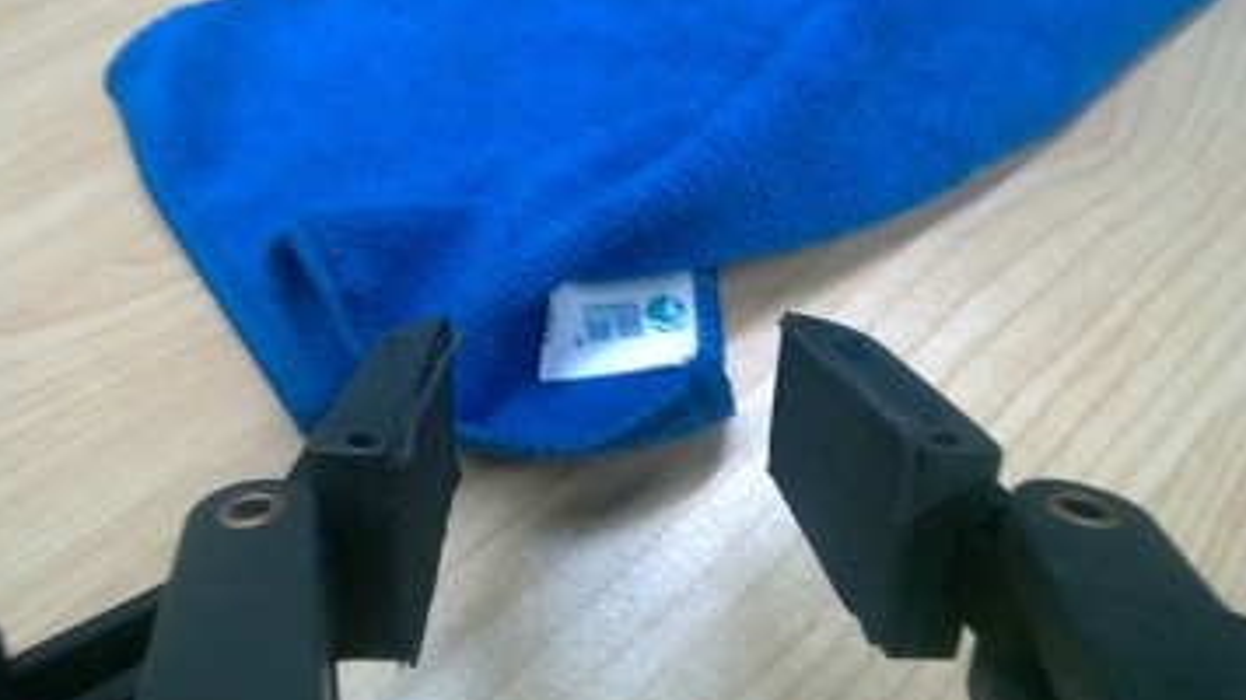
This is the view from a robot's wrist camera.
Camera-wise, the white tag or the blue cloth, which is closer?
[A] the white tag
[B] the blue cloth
[A] the white tag
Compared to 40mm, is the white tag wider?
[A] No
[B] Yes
[A] No
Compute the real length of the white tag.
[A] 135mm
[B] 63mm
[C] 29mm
[C] 29mm
